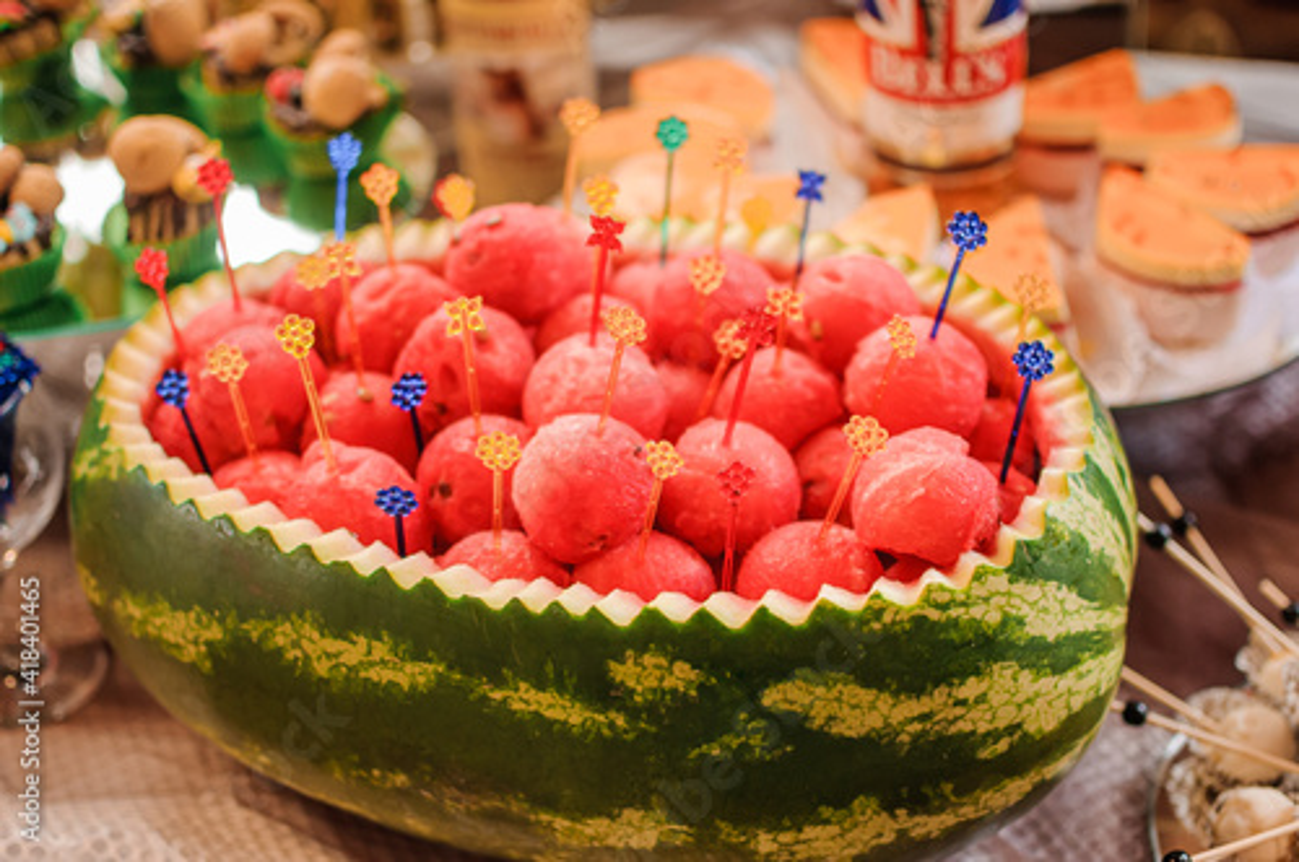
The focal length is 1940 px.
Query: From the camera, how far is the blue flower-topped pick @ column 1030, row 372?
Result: ~63.8 centimeters
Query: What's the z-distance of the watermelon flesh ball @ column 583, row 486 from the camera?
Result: ~62.8 centimeters
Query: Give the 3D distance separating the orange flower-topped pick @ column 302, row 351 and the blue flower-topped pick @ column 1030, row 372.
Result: ~24.0 centimeters
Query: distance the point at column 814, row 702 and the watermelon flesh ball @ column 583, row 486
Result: ~10.1 centimeters
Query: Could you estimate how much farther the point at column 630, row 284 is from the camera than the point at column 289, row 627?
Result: ~10.9 centimeters
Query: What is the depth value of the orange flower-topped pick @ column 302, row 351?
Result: ~64.4 centimeters
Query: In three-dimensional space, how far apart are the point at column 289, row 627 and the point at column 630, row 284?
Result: ~19.6 centimeters
